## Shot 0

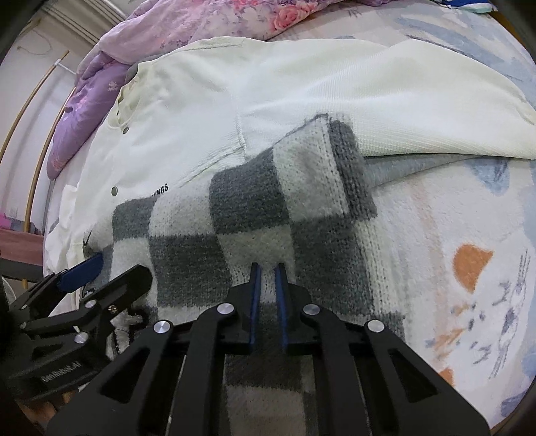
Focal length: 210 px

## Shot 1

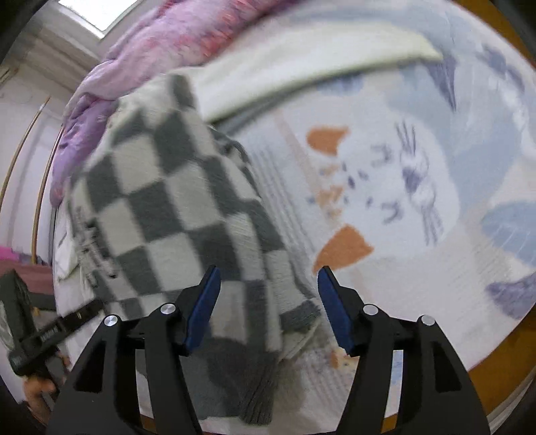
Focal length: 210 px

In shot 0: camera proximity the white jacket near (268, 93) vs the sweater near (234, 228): The sweater
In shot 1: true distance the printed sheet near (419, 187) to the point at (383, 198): 47 mm
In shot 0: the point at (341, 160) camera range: 96 mm
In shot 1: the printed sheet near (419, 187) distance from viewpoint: 180 mm
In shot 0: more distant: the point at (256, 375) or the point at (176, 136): The point at (176, 136)
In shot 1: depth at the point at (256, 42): 346 mm
